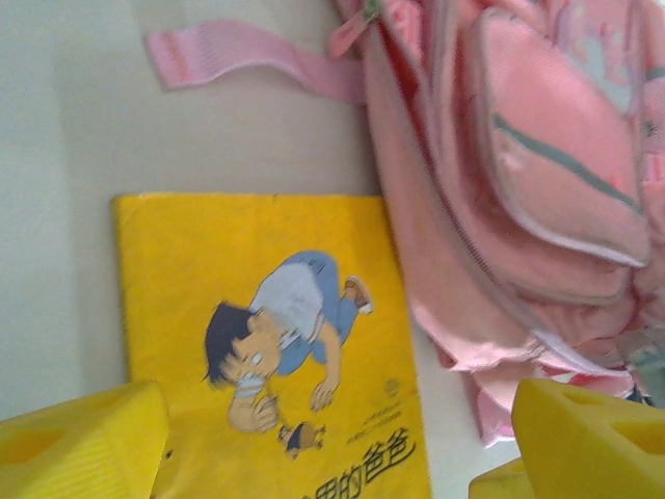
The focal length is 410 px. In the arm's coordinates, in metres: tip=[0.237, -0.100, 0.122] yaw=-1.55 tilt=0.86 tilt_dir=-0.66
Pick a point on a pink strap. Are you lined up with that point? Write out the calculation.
Pink strap: pixel (192, 56)
Where the gripper would land if lowered straight down: (207, 361)
Offset right in the picture: about -0.012 m
Offset up in the picture: about 0.139 m
Picture right, in the arm's axes = (cos(yaw), sin(yaw)) = (cos(-1.55), sin(-1.55)) = (0.021, -1.000)
Picture up, in the arm's axes = (-sin(yaw), cos(yaw)) = (1.000, 0.021)
Move = offset right * picture right + offset up * picture up = -0.012 * (0.021, -1.000) + 0.139 * (1.000, 0.021) = (0.139, 0.015) m
Target = tip + move = (0.237, -0.100) + (0.139, 0.015) = (0.376, -0.085) m
Length of the move = sqrt(0.139^2 + 0.015^2) = 0.140 m
Lined up (within 0.02 m)? 0.140 >= 0.02, so no
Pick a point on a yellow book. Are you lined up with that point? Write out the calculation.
Yellow book: pixel (266, 319)
Where the gripper would land if lowered straight down: (207, 361)
Offset right in the picture: about 0.026 m
Offset up in the picture: about 0.017 m
Picture right, in the arm's axes = (cos(yaw), sin(yaw)) = (cos(-1.55), sin(-1.55)) = (0.021, -1.000)
Picture up, in the arm's axes = (-sin(yaw), cos(yaw)) = (1.000, 0.021)
Move = offset right * picture right + offset up * picture up = 0.026 * (0.021, -1.000) + 0.017 * (1.000, 0.021) = (0.018, -0.026) m
Target = tip + move = (0.237, -0.100) + (0.018, -0.026) = (0.255, -0.126) m
Length of the move = sqrt(0.018^2 + (-0.026)^2) = 0.032 m
Lined up (within 0.02 m)? 0.032 >= 0.02, so no
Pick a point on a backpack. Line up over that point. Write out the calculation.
Backpack: pixel (515, 111)
Where the gripper would land if lowered straight down: (207, 361)
Offset right in the picture: about 0.157 m
Offset up in the picture: about 0.135 m
Picture right, in the arm's axes = (cos(yaw), sin(yaw)) = (cos(-1.55), sin(-1.55)) = (0.021, -1.000)
Picture up, in the arm's axes = (-sin(yaw), cos(yaw)) = (1.000, 0.021)
Move = offset right * picture right + offset up * picture up = 0.157 * (0.021, -1.000) + 0.135 * (1.000, 0.021) = (0.138, -0.154) m
Target = tip + move = (0.237, -0.100) + (0.138, -0.154) = (0.375, -0.254) m
Length of the move = sqrt(0.138^2 + (-0.154)^2) = 0.207 m
Already lined up (within 0.02 m)? 0.207 >= 0.02, so no
